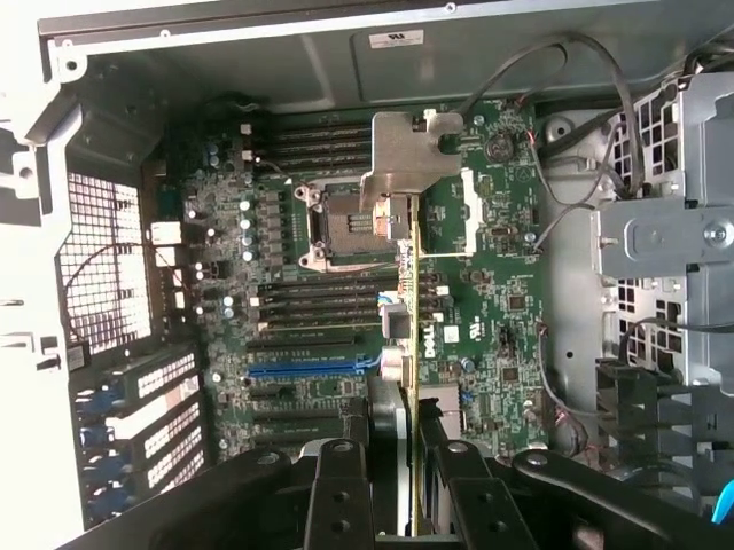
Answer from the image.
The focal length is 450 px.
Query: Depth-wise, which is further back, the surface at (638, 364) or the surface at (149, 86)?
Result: the surface at (638, 364)
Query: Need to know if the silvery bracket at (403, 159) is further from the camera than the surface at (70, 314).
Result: no
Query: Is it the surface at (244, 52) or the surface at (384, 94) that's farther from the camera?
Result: the surface at (384, 94)
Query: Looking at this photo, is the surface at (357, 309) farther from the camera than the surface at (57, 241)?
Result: yes
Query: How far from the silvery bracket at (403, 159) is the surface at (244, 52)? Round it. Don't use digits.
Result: nineteen centimetres
